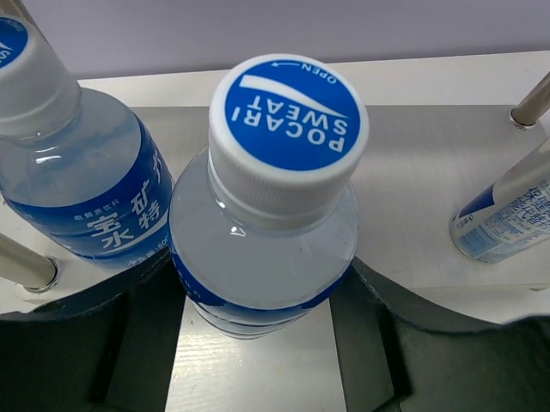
(1) Is it the point at (x=523, y=106) or the point at (x=153, y=196) that's farther from the camera? Use a full sentence.
Solution: Of the two, the point at (x=523, y=106) and the point at (x=153, y=196), the farther is the point at (x=523, y=106).
(2) What's the straight distance from the point at (x=57, y=162) over to the point at (x=523, y=106)? Use a full sentence.
Solution: A straight line from the point at (x=57, y=162) to the point at (x=523, y=106) would be 414 millimetres long.
(3) Can you tell how far the point at (x=444, y=204) is from the camera? Use a full sentence.
Solution: The distance between the camera and the point at (x=444, y=204) comes out to 308 millimetres.
(4) How far back from the lens is the point at (x=235, y=347)? Use a full sentence.
Solution: The distance between the lens and the point at (x=235, y=347) is 313 millimetres.
(5) How much larger is the depth of the point at (x=488, y=297) than that of the point at (x=57, y=162)? Use a full sentence.
Solution: How much farther the point at (x=488, y=297) is than the point at (x=57, y=162) from the camera: 217 millimetres.
(6) Need depth of the point at (x=248, y=313) from the camera. Use a full sentence.
Solution: In camera coordinates, the point at (x=248, y=313) has a depth of 93 millimetres.
